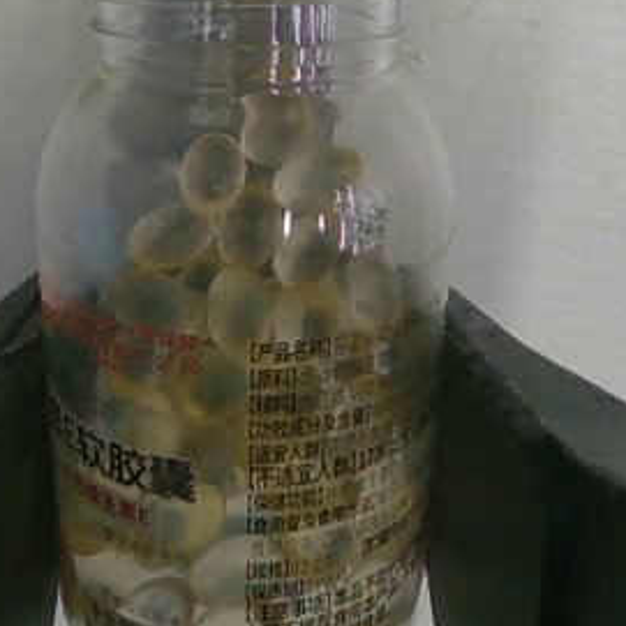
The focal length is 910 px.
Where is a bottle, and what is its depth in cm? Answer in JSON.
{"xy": [248, 211], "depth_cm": 9.3}
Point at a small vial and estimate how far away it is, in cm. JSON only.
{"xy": [169, 234], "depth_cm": 9.4}
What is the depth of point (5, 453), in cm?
9.7
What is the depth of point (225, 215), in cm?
9.3
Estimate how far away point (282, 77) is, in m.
0.094
